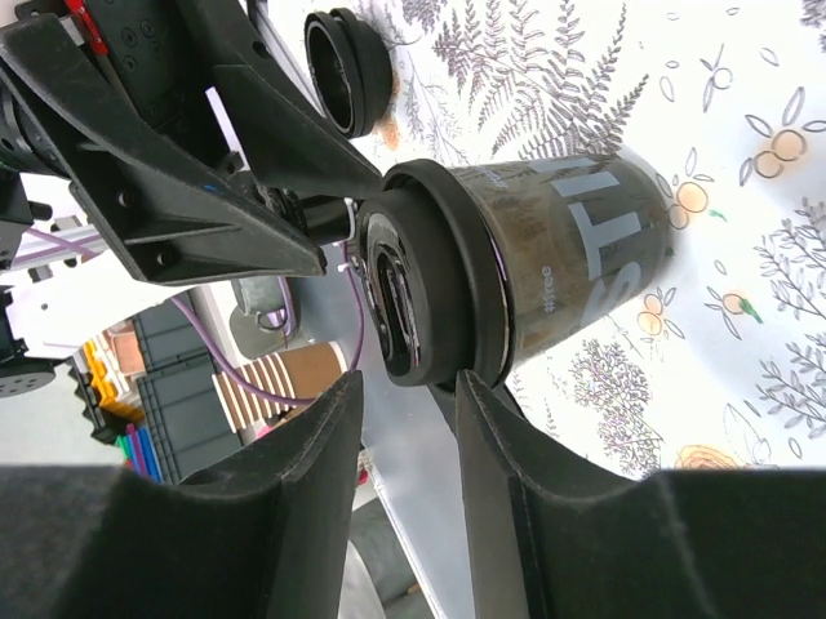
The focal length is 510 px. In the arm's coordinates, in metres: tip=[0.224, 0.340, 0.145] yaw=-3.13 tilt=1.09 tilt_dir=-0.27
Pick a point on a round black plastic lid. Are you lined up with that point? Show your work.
Round black plastic lid: pixel (414, 274)
Going straight down, the gripper lands at: (504, 344)
Error right in the picture ≈ -0.023 m
Error up in the picture ≈ 0.020 m
Picture right, in the arm's axes = (cos(yaw), sin(yaw)) = (cos(-3.13), sin(-3.13)) = (-1.000, -0.012)
Picture up, in the arm's axes = (-sin(yaw), cos(yaw)) = (0.012, -1.000)
Move = error right × picture right + error up × picture up = -0.023 × (-1.000, -0.012) + 0.020 × (0.012, -1.000) = (0.023, -0.020) m
Target = tip + move = (0.224, 0.340) + (0.023, -0.020) = (0.247, 0.320) m
Distance to move = √(0.023² + (-0.020)²) = 0.030 m
Lined up (within 0.02 m)? 0.030 ≥ 0.02, so no
